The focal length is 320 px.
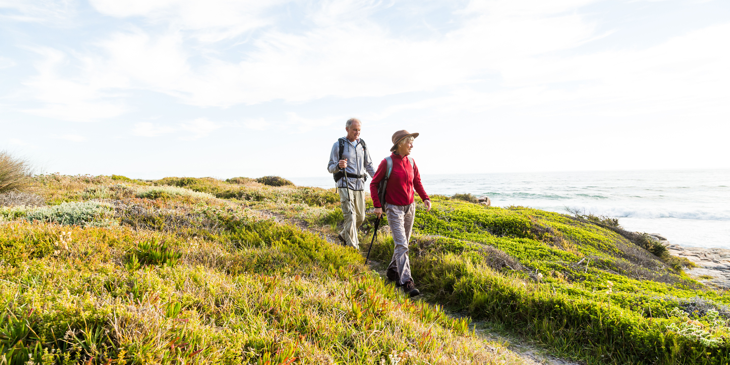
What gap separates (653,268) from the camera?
7.74 metres

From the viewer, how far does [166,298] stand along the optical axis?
2.70 m

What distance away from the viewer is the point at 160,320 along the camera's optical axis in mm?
2230

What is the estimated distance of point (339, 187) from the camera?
6.55 m

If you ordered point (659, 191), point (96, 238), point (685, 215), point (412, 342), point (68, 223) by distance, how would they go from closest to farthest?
point (412, 342), point (96, 238), point (68, 223), point (685, 215), point (659, 191)

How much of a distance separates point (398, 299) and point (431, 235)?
11.2ft

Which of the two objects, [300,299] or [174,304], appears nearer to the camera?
[174,304]

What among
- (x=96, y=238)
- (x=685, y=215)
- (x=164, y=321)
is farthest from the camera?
(x=685, y=215)

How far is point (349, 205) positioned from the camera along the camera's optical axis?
6.55 meters

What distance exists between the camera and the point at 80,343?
1963mm

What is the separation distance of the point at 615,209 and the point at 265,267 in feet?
101

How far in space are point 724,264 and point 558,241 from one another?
7.62 meters

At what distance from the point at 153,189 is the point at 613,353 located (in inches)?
527

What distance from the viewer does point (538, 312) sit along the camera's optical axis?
4297 millimetres

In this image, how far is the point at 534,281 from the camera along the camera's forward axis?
16.9 ft

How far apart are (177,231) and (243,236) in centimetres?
130

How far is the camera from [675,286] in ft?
18.6

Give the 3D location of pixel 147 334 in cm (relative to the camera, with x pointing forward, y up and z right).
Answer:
(211, -101, -145)

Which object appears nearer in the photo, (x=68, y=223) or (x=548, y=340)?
(x=548, y=340)

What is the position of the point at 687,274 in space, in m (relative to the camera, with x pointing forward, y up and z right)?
(9.02, -2.61, 9.18)

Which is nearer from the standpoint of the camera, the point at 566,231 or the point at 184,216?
the point at 184,216

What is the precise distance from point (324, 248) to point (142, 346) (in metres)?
3.79

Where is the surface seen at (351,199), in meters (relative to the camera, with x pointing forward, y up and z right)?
(6.58, -0.35, -0.29)
